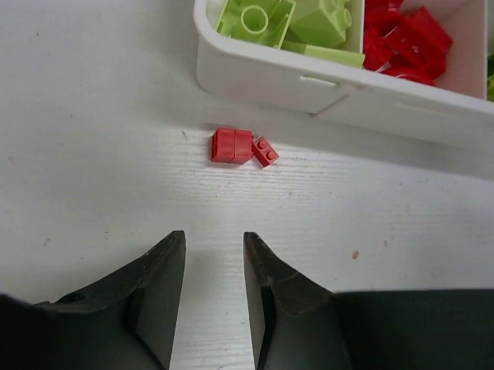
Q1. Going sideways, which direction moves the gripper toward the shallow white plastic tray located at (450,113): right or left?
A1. Right

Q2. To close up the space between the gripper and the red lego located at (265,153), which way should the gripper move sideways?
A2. Right

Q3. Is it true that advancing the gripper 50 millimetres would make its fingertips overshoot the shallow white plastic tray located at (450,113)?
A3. No

